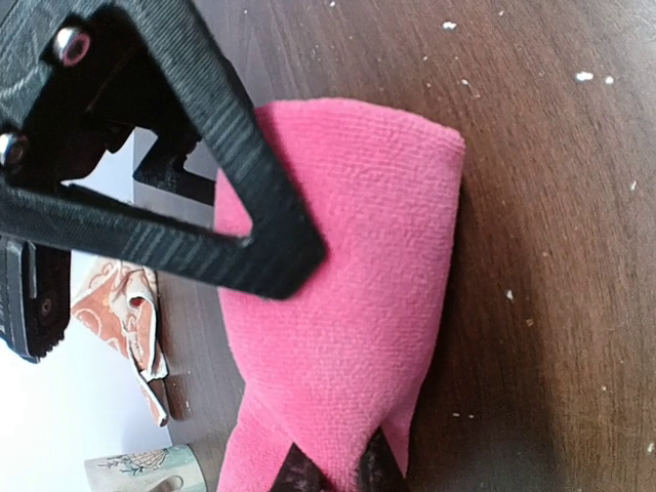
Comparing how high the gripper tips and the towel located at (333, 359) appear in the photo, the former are lower.
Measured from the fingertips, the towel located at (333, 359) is 4.0 centimeters away.
